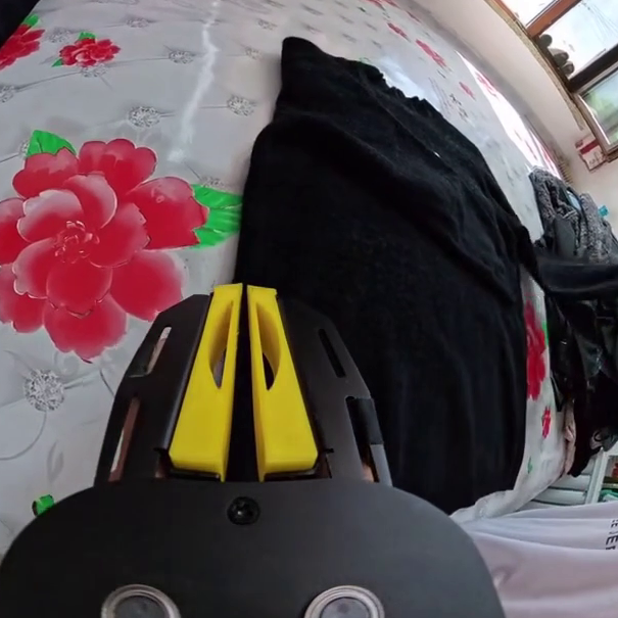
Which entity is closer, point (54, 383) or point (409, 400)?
point (54, 383)

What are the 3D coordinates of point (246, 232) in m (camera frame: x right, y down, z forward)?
(-0.055, -0.069, 0.246)

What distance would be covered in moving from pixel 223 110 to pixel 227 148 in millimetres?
61

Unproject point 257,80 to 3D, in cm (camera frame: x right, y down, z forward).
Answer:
(-5.5, -31.2, 31.1)

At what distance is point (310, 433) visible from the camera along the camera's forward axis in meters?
0.071

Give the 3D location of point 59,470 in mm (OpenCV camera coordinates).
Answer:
(-180, 131, 142)

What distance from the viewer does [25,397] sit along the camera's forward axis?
0.459ft

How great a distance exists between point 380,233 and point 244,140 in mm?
187

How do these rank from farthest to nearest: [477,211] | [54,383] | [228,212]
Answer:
[477,211] → [228,212] → [54,383]

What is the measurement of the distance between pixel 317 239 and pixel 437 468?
308 mm

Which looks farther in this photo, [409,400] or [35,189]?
[409,400]

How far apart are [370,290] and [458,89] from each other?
3.131ft

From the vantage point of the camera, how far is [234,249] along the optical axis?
0.249m

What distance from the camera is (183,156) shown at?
239mm

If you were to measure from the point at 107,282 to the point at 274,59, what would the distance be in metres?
0.414

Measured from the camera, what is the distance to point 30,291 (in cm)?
15.4

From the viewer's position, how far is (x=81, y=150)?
18.6cm

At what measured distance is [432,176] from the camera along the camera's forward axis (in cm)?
38.3

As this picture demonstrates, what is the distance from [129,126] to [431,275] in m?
0.394

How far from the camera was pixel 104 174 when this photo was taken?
7.74 inches

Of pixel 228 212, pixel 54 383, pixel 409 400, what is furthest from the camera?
pixel 409 400

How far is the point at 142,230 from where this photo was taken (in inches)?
8.23

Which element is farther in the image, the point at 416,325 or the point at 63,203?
the point at 416,325
